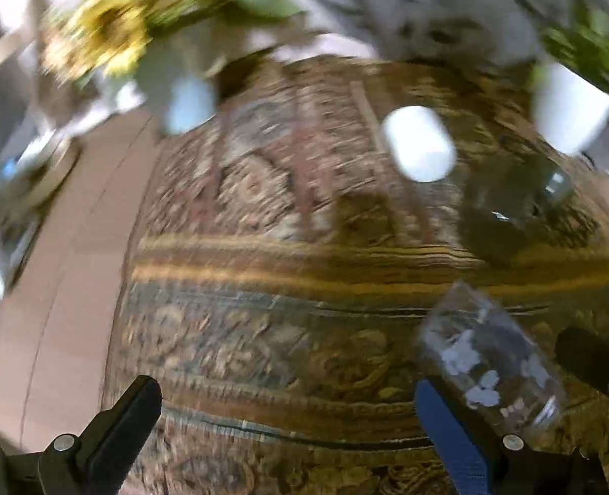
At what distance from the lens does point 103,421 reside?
66 mm

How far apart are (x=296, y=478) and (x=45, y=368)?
281mm

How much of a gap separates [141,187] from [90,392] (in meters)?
0.255

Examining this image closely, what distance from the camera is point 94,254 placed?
0.303 m

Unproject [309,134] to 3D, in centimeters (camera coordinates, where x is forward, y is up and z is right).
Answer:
(38.2, 14.5, 0.7)

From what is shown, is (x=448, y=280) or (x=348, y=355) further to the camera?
(x=448, y=280)

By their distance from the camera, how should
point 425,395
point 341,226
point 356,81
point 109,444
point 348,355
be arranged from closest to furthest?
point 109,444
point 425,395
point 348,355
point 341,226
point 356,81

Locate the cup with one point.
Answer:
[491,366]

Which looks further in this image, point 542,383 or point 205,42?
point 205,42

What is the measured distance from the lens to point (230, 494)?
0.542ft

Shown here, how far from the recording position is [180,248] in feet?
0.960

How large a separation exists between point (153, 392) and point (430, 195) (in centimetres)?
30.9

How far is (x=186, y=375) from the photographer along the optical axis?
219mm

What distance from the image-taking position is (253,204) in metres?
0.317

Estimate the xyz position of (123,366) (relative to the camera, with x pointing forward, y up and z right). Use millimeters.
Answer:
(225, -100, -159)

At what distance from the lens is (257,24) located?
0.405 m

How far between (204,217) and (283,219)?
84 millimetres

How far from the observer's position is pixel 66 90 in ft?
1.474
